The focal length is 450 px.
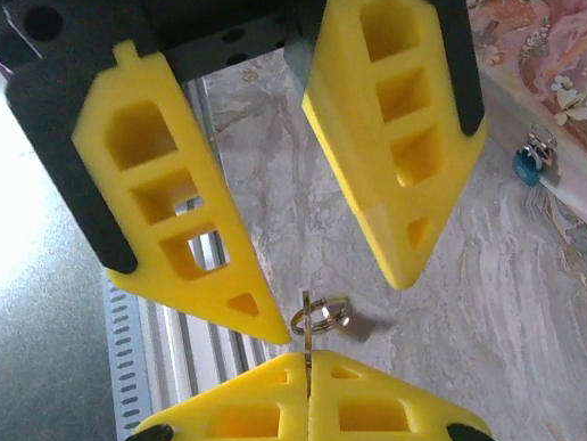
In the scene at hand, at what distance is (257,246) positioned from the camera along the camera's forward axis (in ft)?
1.384

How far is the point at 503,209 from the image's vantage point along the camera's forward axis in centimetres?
35.8

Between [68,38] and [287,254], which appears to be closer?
[68,38]

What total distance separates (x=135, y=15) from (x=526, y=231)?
0.346 metres

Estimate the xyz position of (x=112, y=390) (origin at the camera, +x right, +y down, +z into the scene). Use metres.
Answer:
(-0.180, 0.168, 0.448)

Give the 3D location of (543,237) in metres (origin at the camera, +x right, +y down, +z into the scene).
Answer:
(0.196, 0.013, 0.343)

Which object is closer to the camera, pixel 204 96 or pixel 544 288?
pixel 544 288

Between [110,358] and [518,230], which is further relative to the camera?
[110,358]

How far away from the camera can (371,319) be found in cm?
36.9

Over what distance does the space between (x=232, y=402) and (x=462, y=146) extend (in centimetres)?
6.9

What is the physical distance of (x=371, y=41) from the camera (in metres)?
0.096

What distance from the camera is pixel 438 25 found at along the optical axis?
89mm

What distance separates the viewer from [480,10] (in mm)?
318

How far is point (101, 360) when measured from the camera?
45.6cm

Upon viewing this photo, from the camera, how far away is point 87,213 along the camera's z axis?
0.091m

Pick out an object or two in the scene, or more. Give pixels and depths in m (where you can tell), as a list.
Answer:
- pink illustrated box (576,81): 0.285 m
- padlock (528,164): 0.325 m
- flat key (306,332)

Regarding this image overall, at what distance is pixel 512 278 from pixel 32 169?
1.792ft

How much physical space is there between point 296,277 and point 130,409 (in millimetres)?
213
